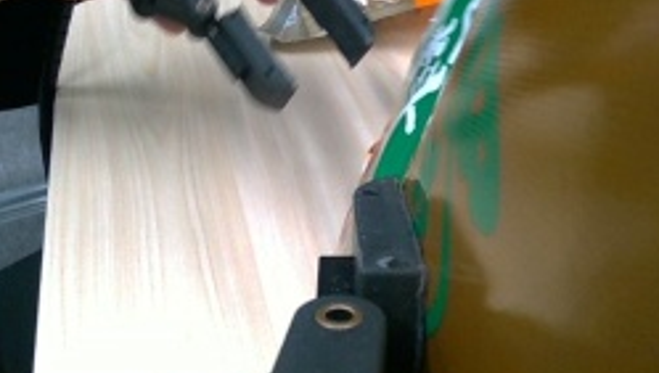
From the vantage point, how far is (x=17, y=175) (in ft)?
4.278

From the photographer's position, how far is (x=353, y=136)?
13.06 inches

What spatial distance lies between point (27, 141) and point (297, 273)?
1269mm

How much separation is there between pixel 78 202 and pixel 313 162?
0.440 feet

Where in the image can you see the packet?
(604, 191)

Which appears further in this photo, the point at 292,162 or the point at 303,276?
the point at 292,162

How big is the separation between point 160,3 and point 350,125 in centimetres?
14.6

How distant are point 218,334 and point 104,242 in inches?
3.55

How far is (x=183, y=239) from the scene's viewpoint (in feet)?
0.975

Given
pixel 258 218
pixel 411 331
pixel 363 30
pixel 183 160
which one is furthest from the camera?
pixel 183 160

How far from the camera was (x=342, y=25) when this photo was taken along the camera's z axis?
245 mm

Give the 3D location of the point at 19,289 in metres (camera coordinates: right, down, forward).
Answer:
(-0.194, 0.065, 0.364)

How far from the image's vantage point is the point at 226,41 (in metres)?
0.219

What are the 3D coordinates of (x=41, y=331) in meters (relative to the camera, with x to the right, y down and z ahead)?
(-0.134, 0.068, 0.271)

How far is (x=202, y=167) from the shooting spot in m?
0.331

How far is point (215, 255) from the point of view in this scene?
0.287m

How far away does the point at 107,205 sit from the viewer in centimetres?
32.1

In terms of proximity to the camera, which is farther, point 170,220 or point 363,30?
point 170,220
